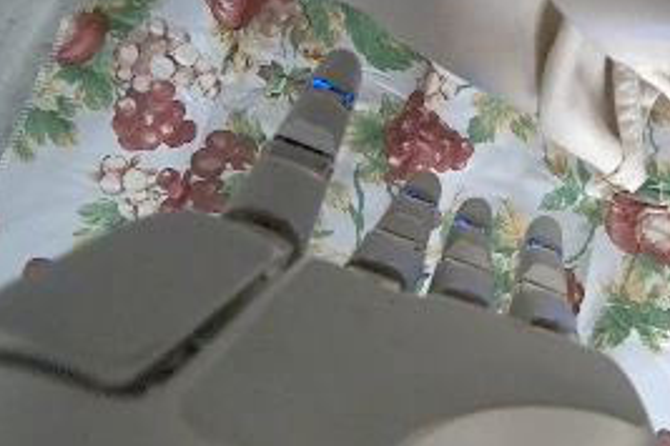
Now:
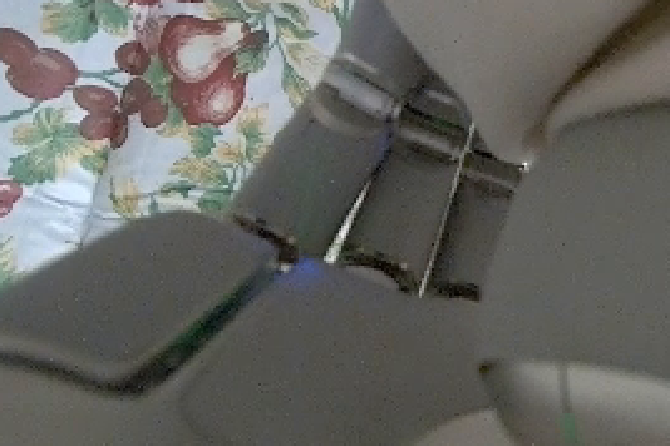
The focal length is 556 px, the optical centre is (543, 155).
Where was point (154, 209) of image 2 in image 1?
hidden
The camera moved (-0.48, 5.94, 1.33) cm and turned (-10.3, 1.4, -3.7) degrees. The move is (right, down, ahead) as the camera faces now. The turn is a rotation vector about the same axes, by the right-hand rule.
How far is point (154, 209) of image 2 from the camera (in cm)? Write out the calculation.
Match in image 1: hidden, so can't triangulate
Depth by eye ≈ 47.6 cm
